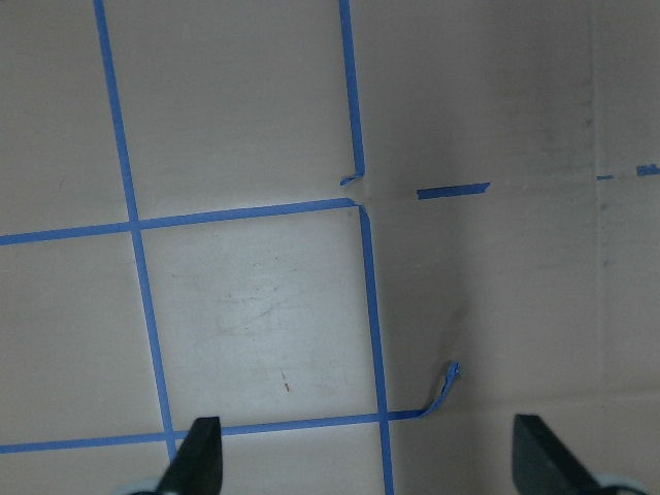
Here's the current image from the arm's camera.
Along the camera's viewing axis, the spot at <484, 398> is 525 mm out.
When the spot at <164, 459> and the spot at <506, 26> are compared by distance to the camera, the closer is the spot at <506, 26>.
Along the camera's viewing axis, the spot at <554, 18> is 466 mm out.
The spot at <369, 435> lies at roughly 534 mm from the camera.
